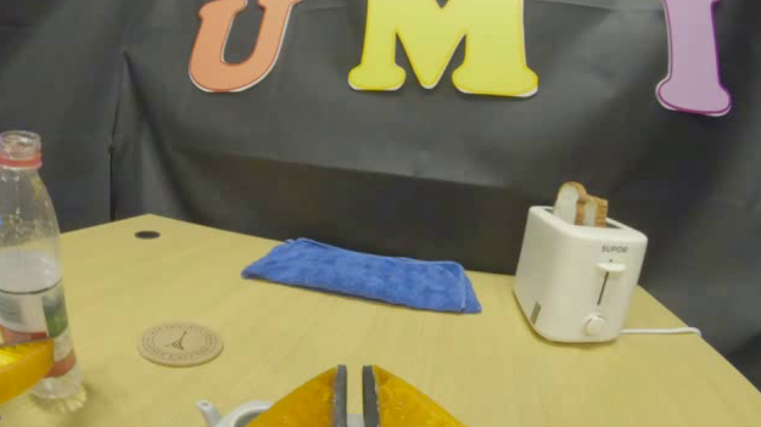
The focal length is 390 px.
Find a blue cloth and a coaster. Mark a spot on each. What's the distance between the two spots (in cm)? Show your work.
Blue cloth: pixel (305, 264), depth ≈ 62.2 cm
Coaster: pixel (175, 343), depth ≈ 36.2 cm
Offset in the image plane ≈ 12.4 cm
Depth offset = 62.2 − 36.2 = 26.0 cm
Straight-line distance = √(offset in the image plane² + depth offset²) = √(12.4² + 26.0²) = 28.8 cm
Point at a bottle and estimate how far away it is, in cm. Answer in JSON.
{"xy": [34, 248], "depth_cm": 17.6}
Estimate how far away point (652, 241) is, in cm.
55.0
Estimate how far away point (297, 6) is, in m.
0.79
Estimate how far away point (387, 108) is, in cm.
71.8
